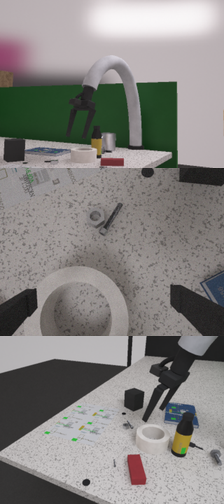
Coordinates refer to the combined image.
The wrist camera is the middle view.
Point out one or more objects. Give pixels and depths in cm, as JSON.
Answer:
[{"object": "bolt", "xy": [110, 220], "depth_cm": 23.8}, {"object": "coin", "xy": [147, 172], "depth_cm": 26.5}, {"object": "nut", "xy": [95, 212], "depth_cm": 24.2}]

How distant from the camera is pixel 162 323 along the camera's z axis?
0.727 ft

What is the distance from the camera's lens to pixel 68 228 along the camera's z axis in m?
0.243

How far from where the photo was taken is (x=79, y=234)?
24.2 centimetres

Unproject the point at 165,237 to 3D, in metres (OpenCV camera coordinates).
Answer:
(0.078, -0.022, 0.246)

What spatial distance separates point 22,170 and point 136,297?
0.891ft

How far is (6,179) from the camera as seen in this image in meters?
0.256

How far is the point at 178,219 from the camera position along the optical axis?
0.252 meters

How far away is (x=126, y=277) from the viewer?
0.760 ft

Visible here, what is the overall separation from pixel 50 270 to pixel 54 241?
0.043 meters

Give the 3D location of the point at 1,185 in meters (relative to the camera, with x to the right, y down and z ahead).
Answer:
(-0.183, -0.109, 0.253)

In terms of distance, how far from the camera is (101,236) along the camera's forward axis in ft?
0.794

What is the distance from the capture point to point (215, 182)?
0.843 ft
